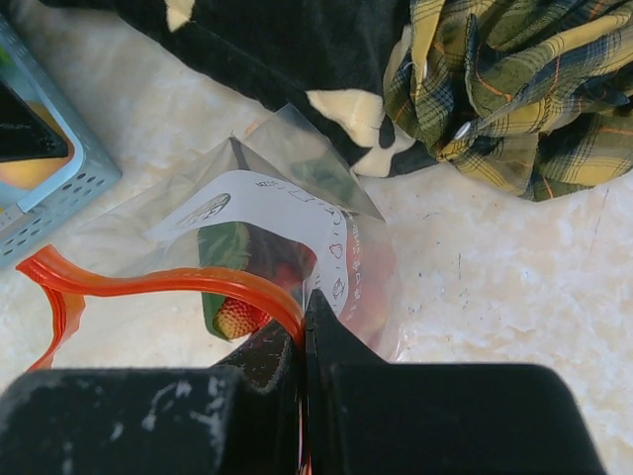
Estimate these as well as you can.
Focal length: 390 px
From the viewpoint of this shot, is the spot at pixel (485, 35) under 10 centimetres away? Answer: No.
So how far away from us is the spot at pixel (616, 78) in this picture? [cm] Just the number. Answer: 27
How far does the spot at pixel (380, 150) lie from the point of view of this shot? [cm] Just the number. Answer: 32
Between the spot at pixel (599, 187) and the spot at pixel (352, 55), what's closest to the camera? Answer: spot at pixel (352, 55)
